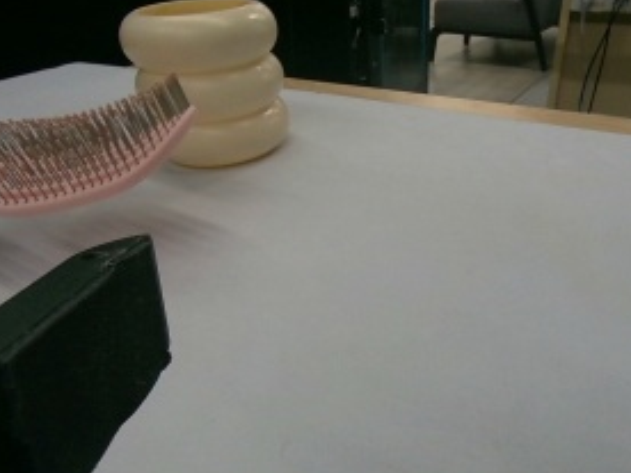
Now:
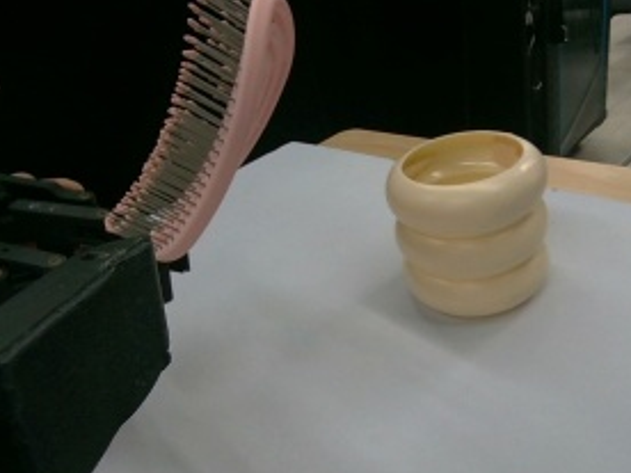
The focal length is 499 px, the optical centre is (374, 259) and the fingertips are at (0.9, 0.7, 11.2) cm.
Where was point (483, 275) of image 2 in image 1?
[223, 117]
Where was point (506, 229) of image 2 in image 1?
[238, 68]
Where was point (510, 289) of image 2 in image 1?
[253, 136]
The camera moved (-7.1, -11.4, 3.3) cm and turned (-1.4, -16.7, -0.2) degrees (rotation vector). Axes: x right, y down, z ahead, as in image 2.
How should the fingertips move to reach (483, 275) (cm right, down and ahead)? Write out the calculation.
Same point in image 1: (223, 117)
Lens distortion: small
Without the rotation = (223, 117) rotated by (1.4, 16.7, 0.2) degrees = (373, 110)
Parallax in y = 110 − 275 = -165 px
Pixels from centre = 110 − 259 = -149 px
Depth = (focal length × move down − pixels from centre × move ahead) ÷ parallax = (499 × (-11.4) − (-149) × 3.3) ÷ (-165) = (-5688.6 − (-491.7)) ÷ (-165) = -5196.9 ÷ (-165) = 31.5 cm
Right of the camera = (x − centre x) × depth ÷ focal length = (483 − 374) × 31.5 ÷ 499 = 6.9 cm
Down from the camera = (y − centre y) × depth ÷ focal length = (275 − 259) × 31.5 ÷ 499 = 1.0 cm
From the fingertips = (right, down, depth) − fingertips = (6.9, 1.0, 31.5) − (0.9, 0.7, 11.2) = (6.0, 0.3, 20.3) cm
Would the fingertips close on that exact spot? no
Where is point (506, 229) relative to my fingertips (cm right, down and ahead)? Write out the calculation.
Same point in image 1: (238, 68)
Lens distortion: small
Without the rotation = (238, 68) rotated by (1.4, 16.7, 0.2) degrees = (387, 61)
Parallax in y = 61 − 229 = -168 px
Pixels from centre = 61 − 259 = -198 px
Depth = (focal length × move down − pixels from centre × move ahead) ÷ parallax = (499 × (-11.4) − (-198) × 3.3) ÷ (-168) = (-5688.6 − (-653.4)) ÷ (-168) = -5035.2 ÷ (-168) = 30.0 cm
Right of the camera = (x − centre x) × depth ÷ focal length = (506 − 374) × 30.0 ÷ 499 = 7.9 cm
Down from the camera = (y − centre y) × depth ÷ focal length = (229 − 259) × 30.0 ÷ 499 = -1.8 cm
From the fingertips = (right, down, depth) − fingertips = (7.9, -1.8, 30.0) − (0.9, 0.7, 11.2) = (7.0, -2.5, 18.8) cm
Would the fingertips close on that exact spot? no
